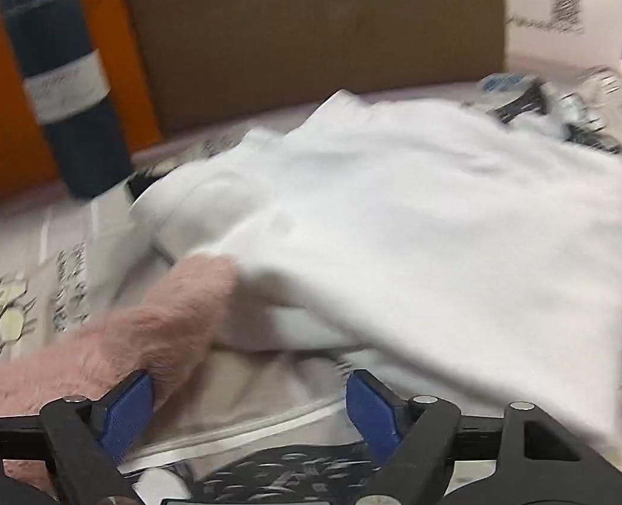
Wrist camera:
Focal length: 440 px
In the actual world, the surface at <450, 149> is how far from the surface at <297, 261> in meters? About 0.141 meters.
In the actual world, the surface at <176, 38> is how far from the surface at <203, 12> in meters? About 0.036 meters.
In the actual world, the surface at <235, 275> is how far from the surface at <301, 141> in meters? About 0.130 meters.
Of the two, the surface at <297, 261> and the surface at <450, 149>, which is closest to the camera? The surface at <297, 261>.
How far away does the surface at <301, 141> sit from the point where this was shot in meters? About 0.277 meters.
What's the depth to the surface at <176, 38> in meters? About 0.371 meters.
